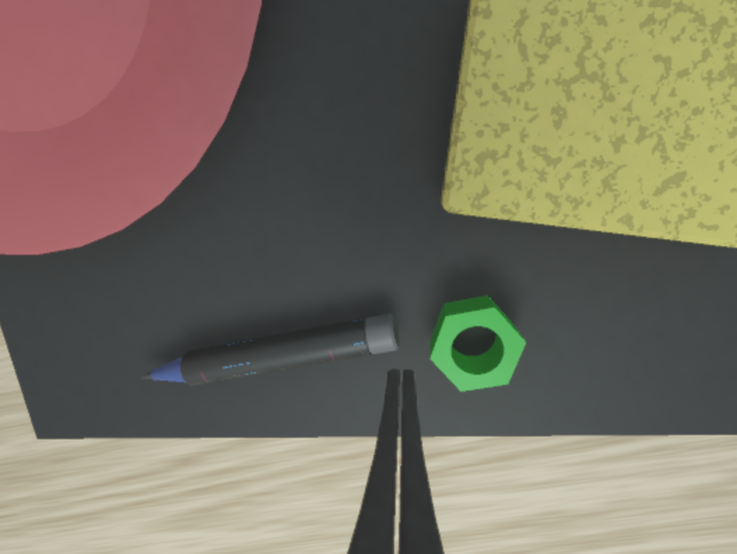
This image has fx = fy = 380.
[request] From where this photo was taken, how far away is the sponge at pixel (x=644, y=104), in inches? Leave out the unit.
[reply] 4.3
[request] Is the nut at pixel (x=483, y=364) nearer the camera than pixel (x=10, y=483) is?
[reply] yes
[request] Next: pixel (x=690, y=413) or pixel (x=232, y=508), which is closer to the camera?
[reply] pixel (x=690, y=413)
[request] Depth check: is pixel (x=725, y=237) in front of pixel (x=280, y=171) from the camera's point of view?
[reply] yes
